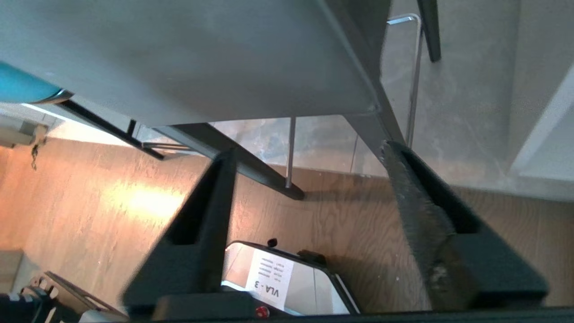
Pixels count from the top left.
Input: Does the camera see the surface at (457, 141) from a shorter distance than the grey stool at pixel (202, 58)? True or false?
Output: False.
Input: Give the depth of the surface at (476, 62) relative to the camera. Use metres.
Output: 0.757 metres.
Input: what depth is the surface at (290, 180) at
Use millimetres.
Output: 805 millimetres.
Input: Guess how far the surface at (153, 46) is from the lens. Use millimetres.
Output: 223 millimetres.
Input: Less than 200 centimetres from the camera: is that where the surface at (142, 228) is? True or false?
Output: True.
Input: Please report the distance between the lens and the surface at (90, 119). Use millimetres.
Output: 982 millimetres.
